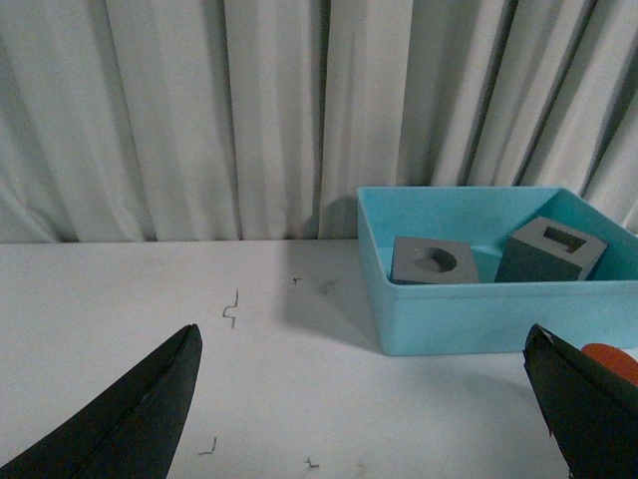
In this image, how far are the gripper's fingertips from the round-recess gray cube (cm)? 38.5
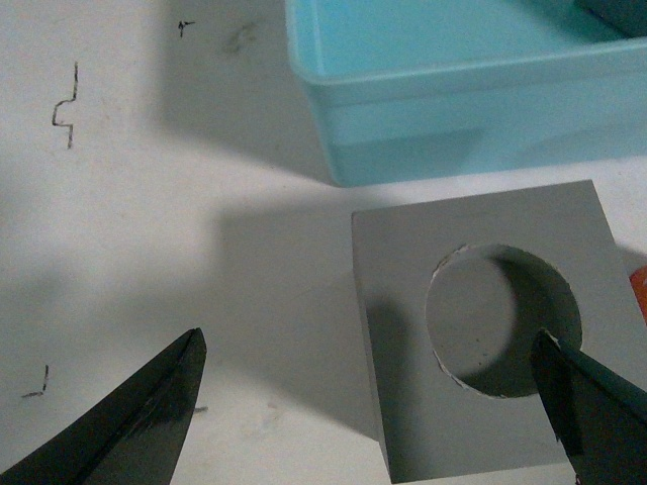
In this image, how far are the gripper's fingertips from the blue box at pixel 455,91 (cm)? 10.0
